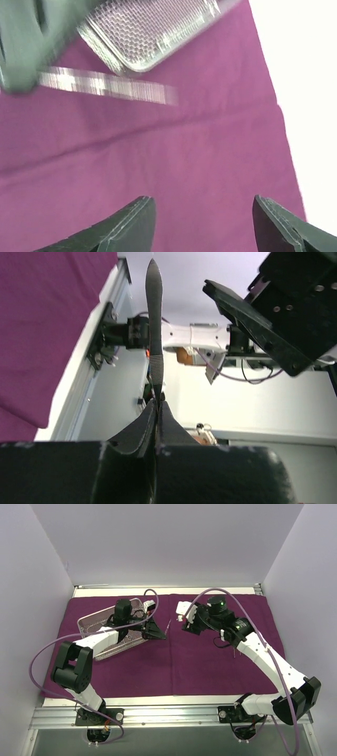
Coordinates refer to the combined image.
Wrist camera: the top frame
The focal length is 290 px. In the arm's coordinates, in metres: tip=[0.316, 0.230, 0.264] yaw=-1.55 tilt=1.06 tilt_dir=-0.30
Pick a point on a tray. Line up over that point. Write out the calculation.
Tray: at (156, 28)
Going straight down, the gripper lands at: (102, 195)
Error right in the image ≈ 0.066 m
Error up in the image ≈ 0.253 m
Image right, in the arm's axes = (cos(yaw), sin(yaw)) = (cos(-1.55), sin(-1.55)) = (0.021, -1.000)
Image up, in the arm's axes = (-sin(yaw), cos(yaw)) = (1.000, 0.021)
Move = error right * image right + error up * image up = 0.066 * (0.021, -1.000) + 0.253 * (1.000, 0.021) = (0.254, -0.061) m
New position = tip + move = (0.316, 0.230) + (0.254, -0.061) = (0.570, 0.169) m
Distance to move = sqrt(0.254^2 + (-0.061)^2) = 0.261 m
Lined up to begin with (within 0.02 m)? 0.261 >= 0.02, so no
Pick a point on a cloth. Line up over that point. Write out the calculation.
Cloth: at (206, 157)
Going straight down, the gripper lands at: (102, 195)
Error right in the image ≈ 0.157 m
Error up in the image ≈ 0.062 m
Image right, in the arm's axes = (cos(yaw), sin(yaw)) = (cos(-1.55), sin(-1.55)) = (0.021, -1.000)
Image up, in the arm's axes = (-sin(yaw), cos(yaw)) = (1.000, 0.021)
Move = error right * image right + error up * image up = 0.157 * (0.021, -1.000) + 0.062 * (1.000, 0.021) = (0.065, -0.156) m
New position = tip + move = (0.316, 0.230) + (0.065, -0.156) = (0.381, 0.074) m
Distance to move = sqrt(0.065^2 + (-0.156)^2) = 0.169 m
Lined up to begin with (within 0.02 m)? 0.169 >= 0.02, so no
